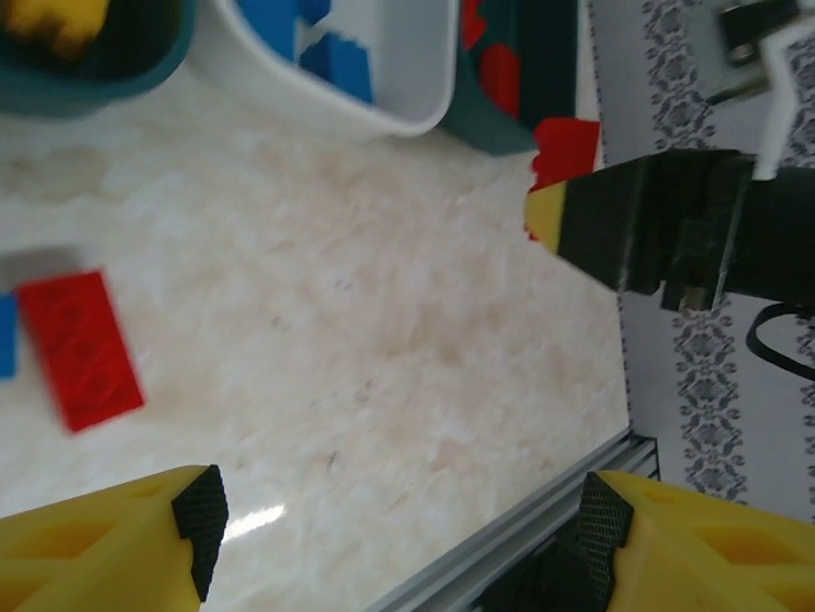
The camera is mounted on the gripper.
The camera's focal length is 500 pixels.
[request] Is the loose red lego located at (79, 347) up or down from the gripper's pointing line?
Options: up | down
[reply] down
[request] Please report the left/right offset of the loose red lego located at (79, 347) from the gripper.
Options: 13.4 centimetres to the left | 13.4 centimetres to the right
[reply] 13.4 centimetres to the left
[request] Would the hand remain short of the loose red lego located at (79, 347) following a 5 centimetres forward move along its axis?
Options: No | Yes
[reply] Yes
